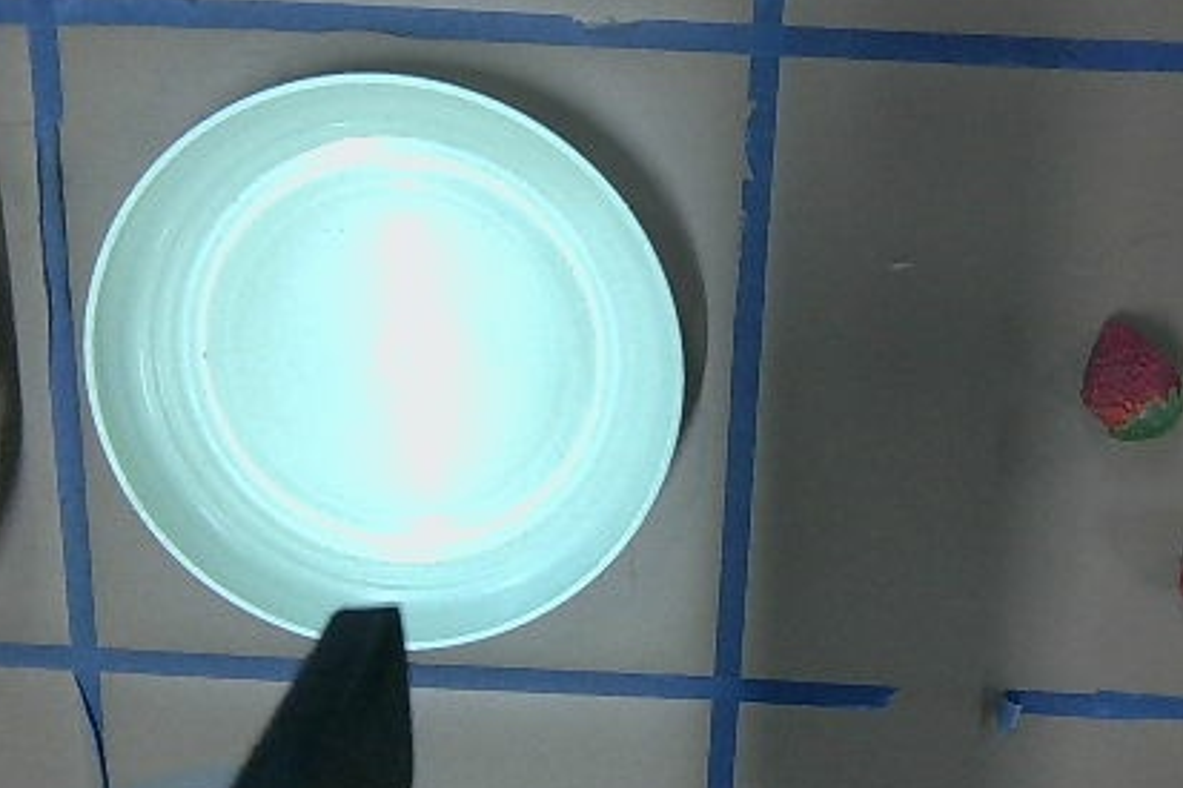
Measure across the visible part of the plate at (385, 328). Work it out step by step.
Physical size ≈ 19.7 cm
Opposite edges: (88, 321), (679, 395)
Apparent size = √((679 − 88)² + (395 − 321)²) = 596 px
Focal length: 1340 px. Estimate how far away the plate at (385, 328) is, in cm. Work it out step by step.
Depth = focal length × physical size / apparent size = 1340 × 19.7 / 596 = 44.3 cm
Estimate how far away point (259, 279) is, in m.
0.452
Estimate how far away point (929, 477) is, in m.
0.475
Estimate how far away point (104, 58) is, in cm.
44.1
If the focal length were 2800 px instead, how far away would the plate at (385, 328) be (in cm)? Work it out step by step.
Depth = focal length × physical size / apparent size = 2800 × 19.7 / 596 = 92.6 cm
